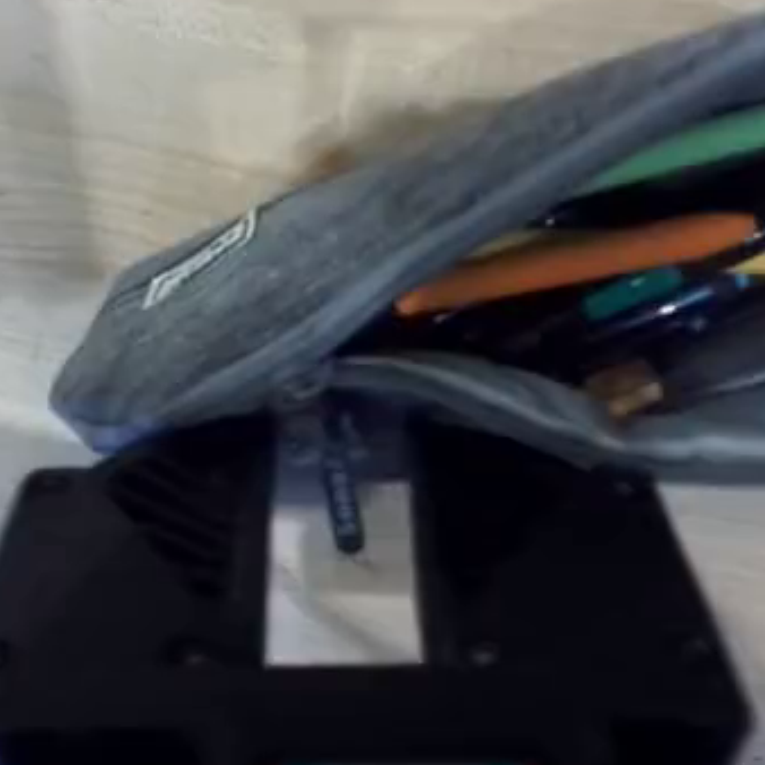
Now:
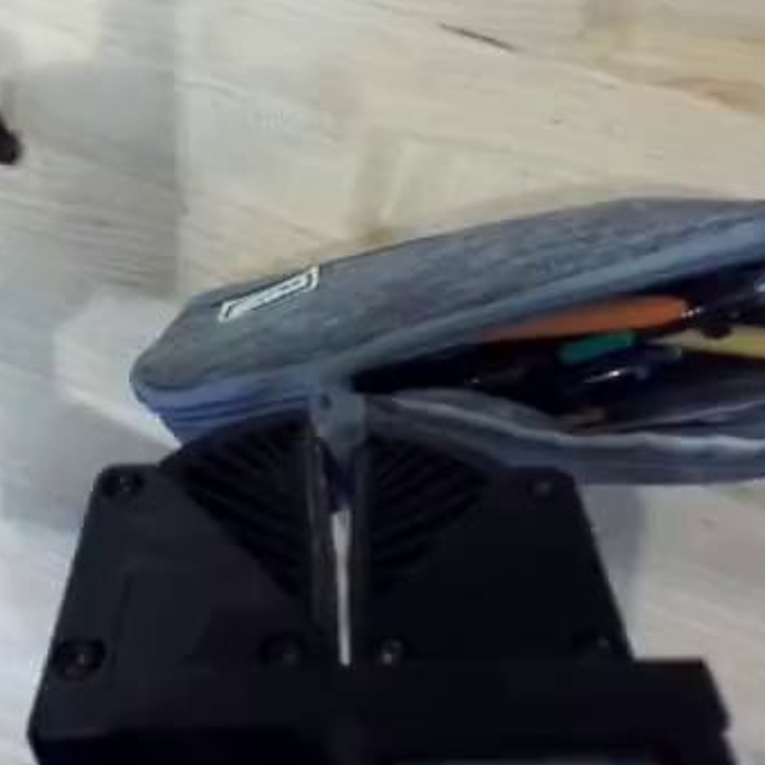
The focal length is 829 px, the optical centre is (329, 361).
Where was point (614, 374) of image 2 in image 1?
[662, 321]
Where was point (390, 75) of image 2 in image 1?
out of view
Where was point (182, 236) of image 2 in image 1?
[89, 194]
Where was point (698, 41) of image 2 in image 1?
out of view
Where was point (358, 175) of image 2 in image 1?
[297, 83]
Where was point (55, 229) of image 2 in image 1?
out of view
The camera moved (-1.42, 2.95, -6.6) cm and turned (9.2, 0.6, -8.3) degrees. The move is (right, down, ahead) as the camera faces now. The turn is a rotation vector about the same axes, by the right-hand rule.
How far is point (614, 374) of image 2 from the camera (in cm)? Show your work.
In image 1: (662, 321)
Lens distortion: small
Corrected for the turn = (662, 321) rotated by (-9.2, -0.6, 8.3) degrees = (648, 502)
Shift in y = 502 - 374 = 128 px
Pixels from centre = 502 - 361 = 141 px
Depth = (focal length * move down - pixels from centre * move ahead) / shift = (829 * 2.95 - 141 * (-6.6)) / 128 = (2445.55 - (-930.6)) / 128 = 3376.15 / 128 = 26.4 cm
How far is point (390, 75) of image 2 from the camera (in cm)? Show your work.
In image 1: out of view, so can't triangulate
Depth by eye ≈ 32.5 cm
